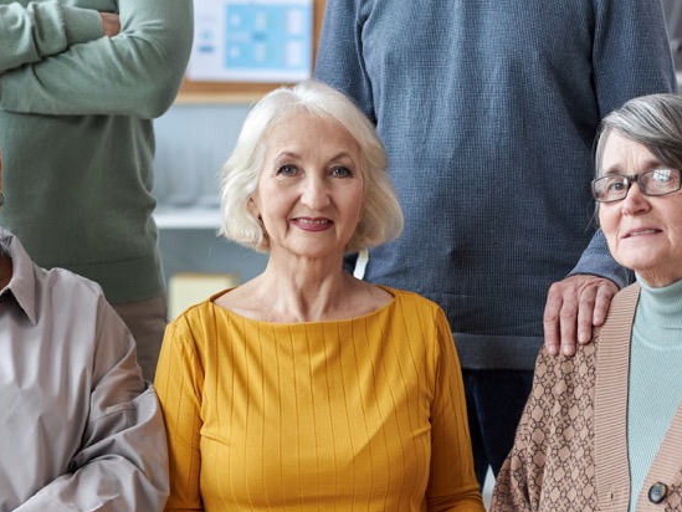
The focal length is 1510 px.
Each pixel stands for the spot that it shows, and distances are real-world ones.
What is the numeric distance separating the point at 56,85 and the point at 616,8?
2.46 ft

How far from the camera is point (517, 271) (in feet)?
6.55

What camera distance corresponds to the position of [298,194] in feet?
6.14

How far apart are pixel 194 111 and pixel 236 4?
0.37 m

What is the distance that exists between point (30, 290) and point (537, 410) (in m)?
0.64

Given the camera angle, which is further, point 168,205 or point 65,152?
point 168,205

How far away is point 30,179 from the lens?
6.92 ft

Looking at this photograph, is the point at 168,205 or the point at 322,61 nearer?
the point at 322,61

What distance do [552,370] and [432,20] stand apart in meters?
0.49

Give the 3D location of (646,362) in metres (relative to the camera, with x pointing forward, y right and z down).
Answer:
(1.76, 0.35, 0.12)

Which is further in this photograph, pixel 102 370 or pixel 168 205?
pixel 168 205

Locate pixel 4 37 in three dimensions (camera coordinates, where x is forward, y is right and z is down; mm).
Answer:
(1984, -446, -289)

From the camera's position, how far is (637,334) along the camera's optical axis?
5.85 feet

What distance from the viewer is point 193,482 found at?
1.90 meters

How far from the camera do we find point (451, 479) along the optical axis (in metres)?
1.93

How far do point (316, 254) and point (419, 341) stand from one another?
17cm

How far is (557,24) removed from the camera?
1.93 meters

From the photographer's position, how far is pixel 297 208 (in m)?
1.88

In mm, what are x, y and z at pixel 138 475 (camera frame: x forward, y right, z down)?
(1821, -242, 262)

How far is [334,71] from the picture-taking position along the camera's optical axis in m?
2.08

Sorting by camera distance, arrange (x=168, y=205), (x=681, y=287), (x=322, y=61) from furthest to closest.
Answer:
1. (x=168, y=205)
2. (x=322, y=61)
3. (x=681, y=287)

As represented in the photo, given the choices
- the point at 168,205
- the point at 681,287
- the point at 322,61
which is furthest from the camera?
the point at 168,205

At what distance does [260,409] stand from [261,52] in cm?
304
